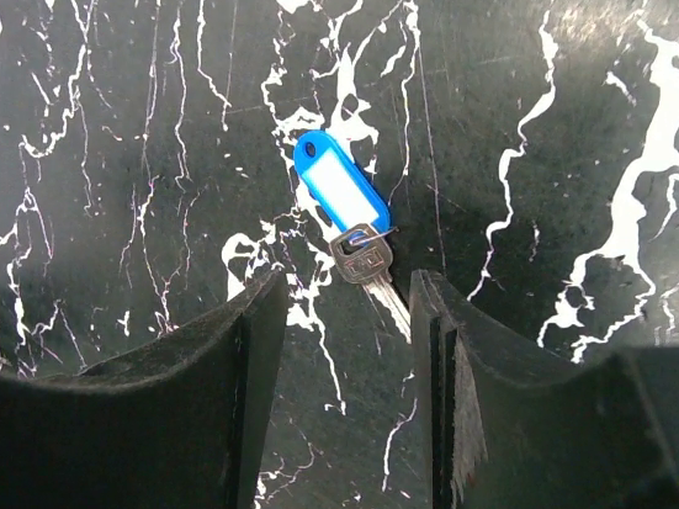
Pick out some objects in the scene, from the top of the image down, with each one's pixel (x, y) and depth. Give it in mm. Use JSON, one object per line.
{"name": "blue key tag", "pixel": [332, 178], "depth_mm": 178}
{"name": "silver metal key", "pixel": [361, 255], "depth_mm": 183}

